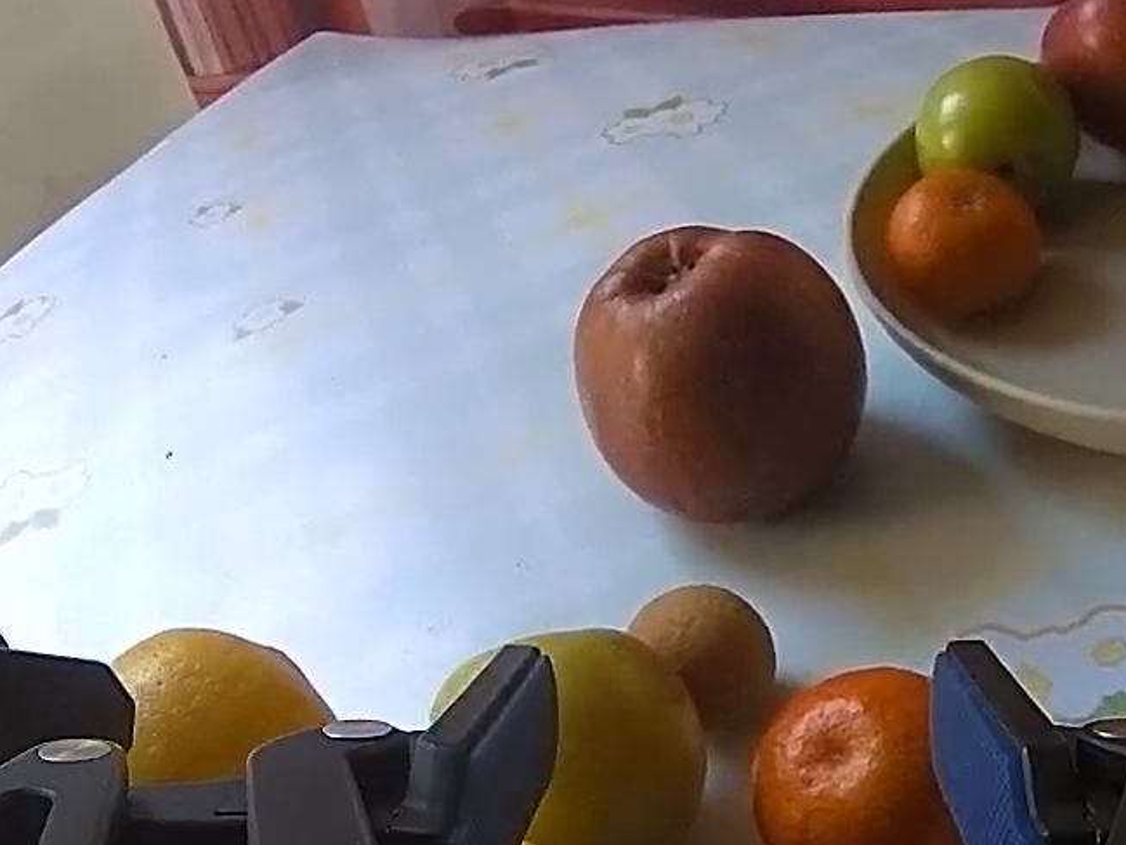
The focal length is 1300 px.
In camera-relative terms, what left/right, up/down and forward/back movement carries the red apple located at (720,370) to the position of the orange located at (856,825)?
=> Right by 2.2 cm, then down by 6.9 cm, then back by 7.2 cm.
For grasp planning: is the width of the red apple less than 10 cm? True or false?
=> True.
